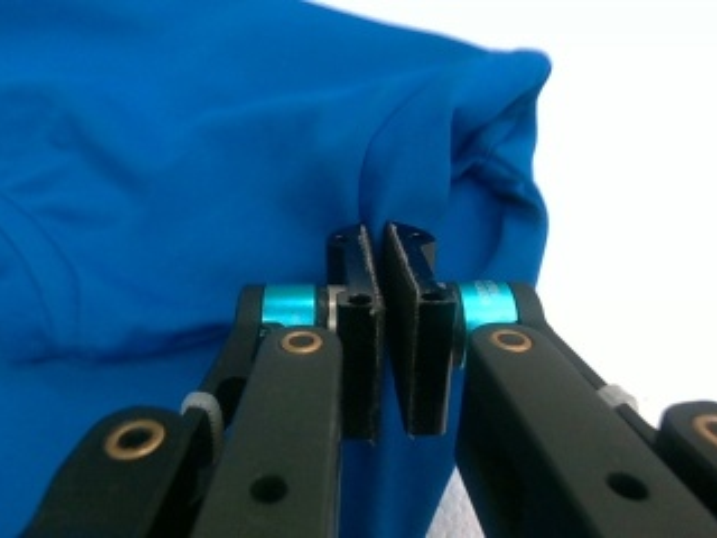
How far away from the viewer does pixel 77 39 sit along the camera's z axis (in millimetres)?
175

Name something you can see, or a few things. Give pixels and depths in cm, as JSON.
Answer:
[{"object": "garment", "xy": [131, 167], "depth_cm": 15.3}]

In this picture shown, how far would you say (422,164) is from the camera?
142 mm

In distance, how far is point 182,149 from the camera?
155mm

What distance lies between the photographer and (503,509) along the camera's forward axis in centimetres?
6.5

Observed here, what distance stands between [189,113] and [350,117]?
5.8 centimetres

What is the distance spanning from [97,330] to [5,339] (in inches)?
0.98

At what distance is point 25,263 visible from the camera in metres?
0.14

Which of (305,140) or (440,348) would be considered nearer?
(440,348)

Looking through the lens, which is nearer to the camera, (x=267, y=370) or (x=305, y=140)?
(x=267, y=370)

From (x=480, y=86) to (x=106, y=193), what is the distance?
4.83 inches

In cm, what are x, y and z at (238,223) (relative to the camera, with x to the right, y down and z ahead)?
(-3.8, -1.4, 15.0)

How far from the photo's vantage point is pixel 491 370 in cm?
6.7

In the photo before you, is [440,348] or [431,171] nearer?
[440,348]

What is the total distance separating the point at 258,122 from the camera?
0.515 ft

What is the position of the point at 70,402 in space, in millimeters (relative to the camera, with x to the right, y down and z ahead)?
(-81, 38, 131)

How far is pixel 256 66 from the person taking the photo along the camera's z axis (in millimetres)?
167

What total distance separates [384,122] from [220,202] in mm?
56
